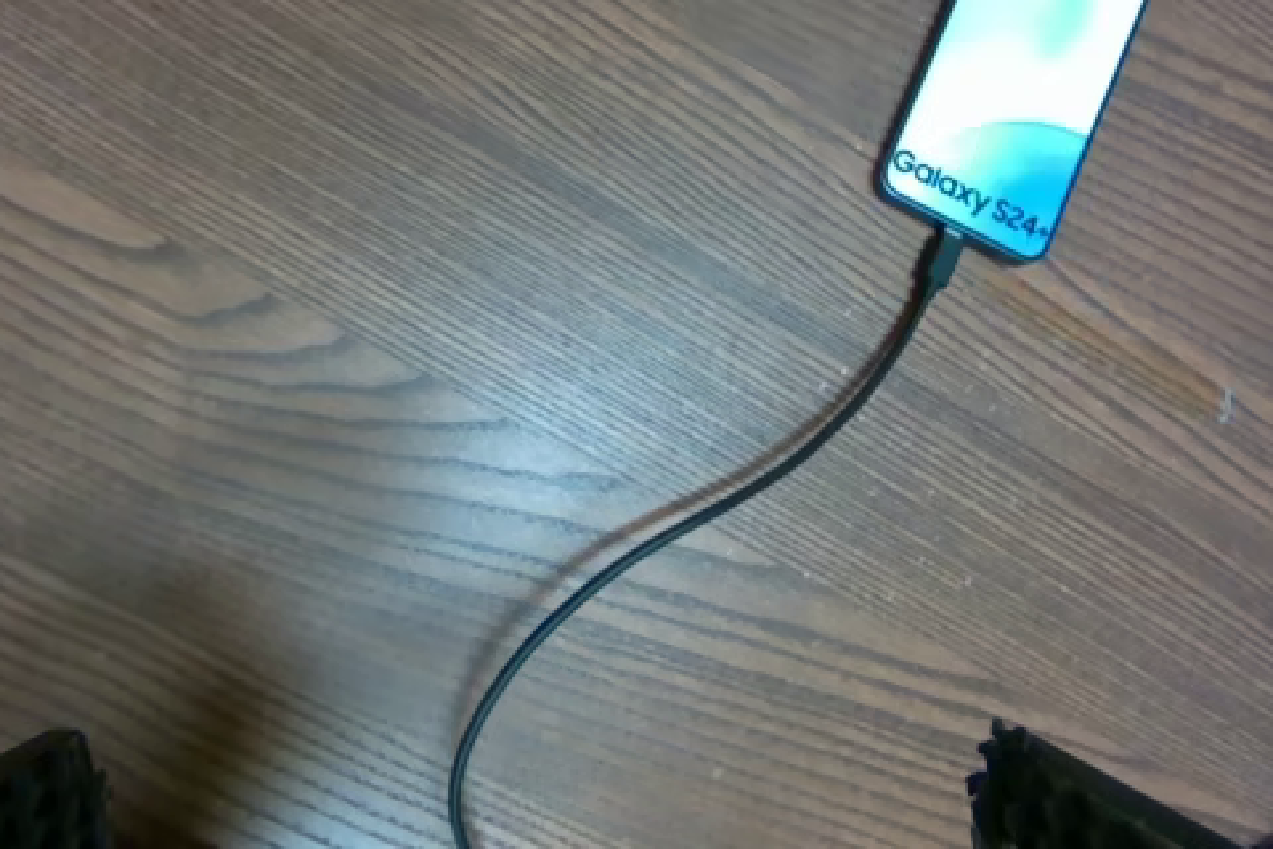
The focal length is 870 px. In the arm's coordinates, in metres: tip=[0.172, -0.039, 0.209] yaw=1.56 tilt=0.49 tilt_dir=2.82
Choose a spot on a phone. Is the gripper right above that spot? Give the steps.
Phone: pixel (1030, 54)
Going straight down, the gripper lands at: (414, 575)
Error right in the picture ~ 0.238 m
Error up in the picture ~ 0.204 m
Picture right, in the arm's axes = (cos(yaw), sin(yaw)) = (cos(1.56), sin(1.56)) = (0.011, 1.000)
Picture up, in the arm's axes = (-sin(yaw), cos(yaw)) = (-1.000, 0.011)
Move = error right * picture right + error up * picture up = 0.238 * (0.011, 1.000) + 0.204 * (-1.000, 0.011) = (-0.201, 0.240) m
New position = tip + move = (0.172, -0.039) + (-0.201, 0.240) = (-0.029, 0.201) m
Distance to move = sqrt((-0.201)**2 + 0.240**2) = 0.313 m
Lined up (within 0.02 m)? 0.313 >= 0.02, so no
